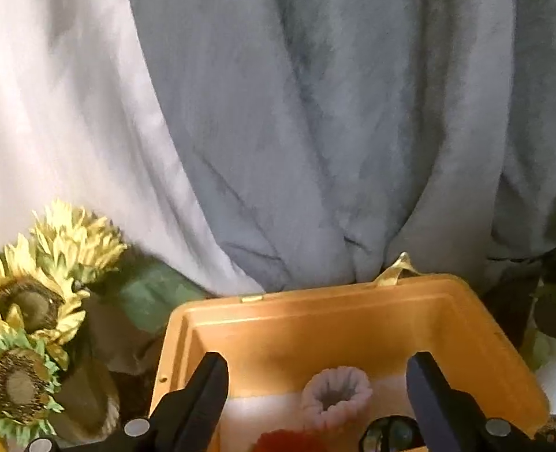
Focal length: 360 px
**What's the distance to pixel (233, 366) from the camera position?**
I'd estimate 35.5 cm.

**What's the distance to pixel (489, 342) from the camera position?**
I'd estimate 25.5 cm.

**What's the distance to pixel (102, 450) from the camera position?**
I'd estimate 6.4 cm.

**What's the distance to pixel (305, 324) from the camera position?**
I'd estimate 33.3 cm.

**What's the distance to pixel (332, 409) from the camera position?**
I'd estimate 29.4 cm.

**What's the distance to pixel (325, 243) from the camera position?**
I'd estimate 34.9 cm.

